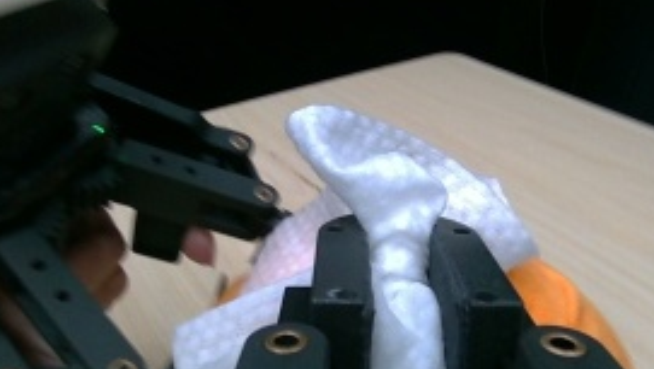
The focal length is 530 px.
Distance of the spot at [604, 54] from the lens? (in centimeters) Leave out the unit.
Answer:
158.3
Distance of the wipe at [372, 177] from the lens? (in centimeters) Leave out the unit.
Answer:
10.4
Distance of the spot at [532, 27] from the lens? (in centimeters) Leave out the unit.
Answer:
155.6
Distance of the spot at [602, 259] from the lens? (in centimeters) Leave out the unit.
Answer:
34.3
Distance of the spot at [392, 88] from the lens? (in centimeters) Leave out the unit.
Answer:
59.8
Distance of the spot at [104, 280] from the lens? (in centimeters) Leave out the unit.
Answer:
18.8
